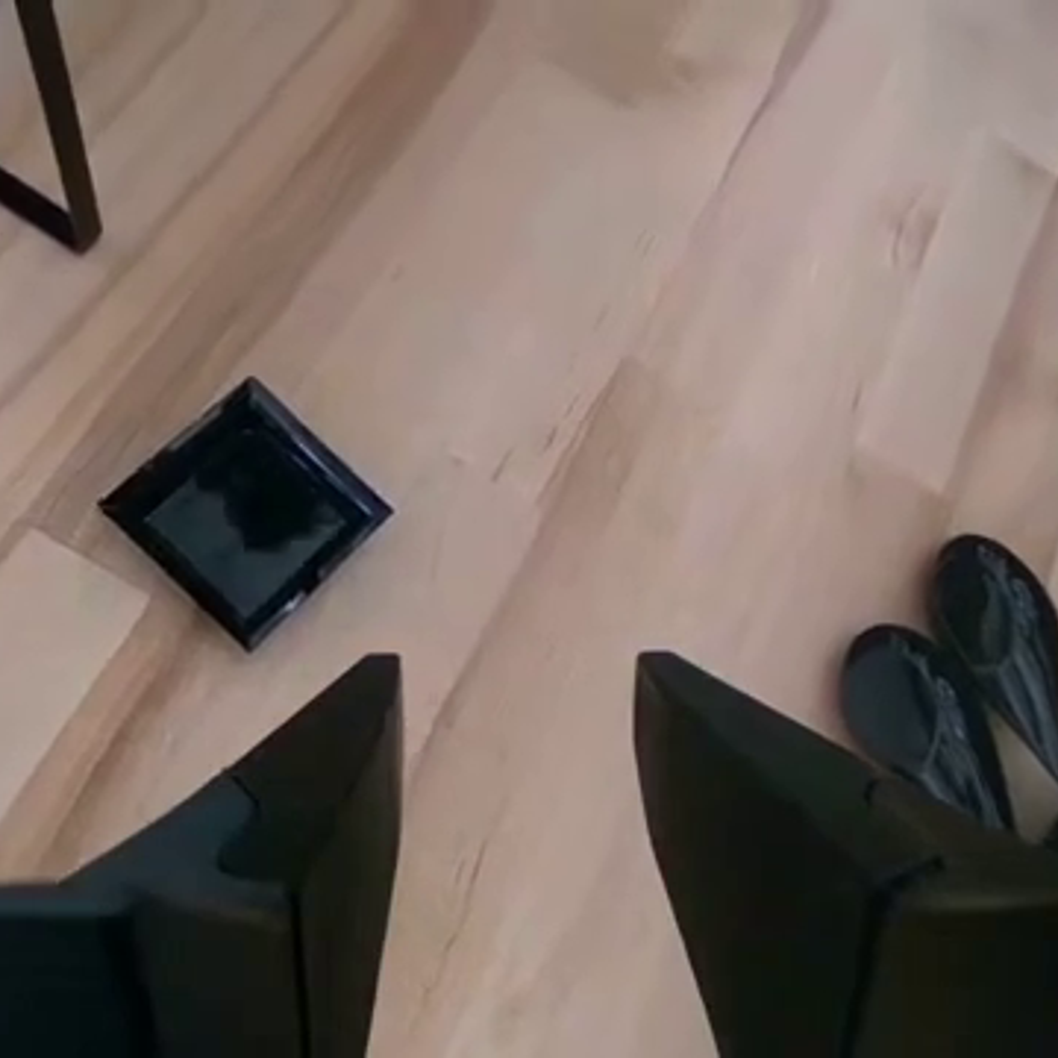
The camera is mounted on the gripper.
What gripper opening do I need for the small glossy black square plate seen at (245,509)?

Approx. 6.1 centimeters.

